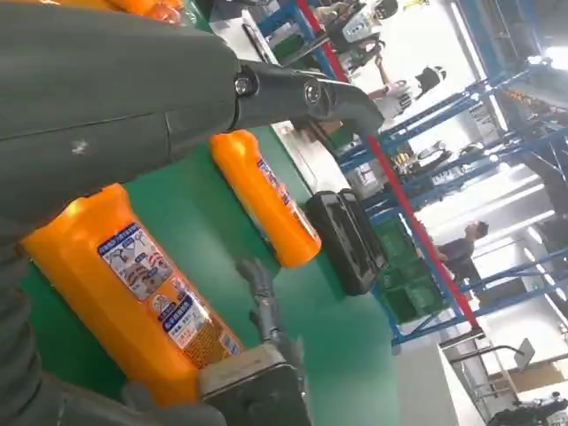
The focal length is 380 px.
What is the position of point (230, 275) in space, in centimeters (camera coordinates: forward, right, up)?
(48.4, -6.8, -7.9)

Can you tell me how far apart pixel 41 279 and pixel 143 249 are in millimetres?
72

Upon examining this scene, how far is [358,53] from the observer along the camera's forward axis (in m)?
3.323

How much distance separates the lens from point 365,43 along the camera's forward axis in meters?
3.288

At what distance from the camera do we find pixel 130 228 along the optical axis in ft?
0.947

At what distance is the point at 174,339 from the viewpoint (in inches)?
11.00

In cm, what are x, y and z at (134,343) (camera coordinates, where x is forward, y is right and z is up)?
(26.5, -10.4, -9.1)

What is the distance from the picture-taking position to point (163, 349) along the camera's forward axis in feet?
0.891

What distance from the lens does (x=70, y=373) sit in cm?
26.3

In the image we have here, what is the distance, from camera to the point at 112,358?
273mm

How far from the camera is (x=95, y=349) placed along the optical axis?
0.938 feet

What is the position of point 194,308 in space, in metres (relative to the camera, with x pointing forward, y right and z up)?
(0.307, -0.072, -0.077)

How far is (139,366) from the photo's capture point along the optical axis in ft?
0.876
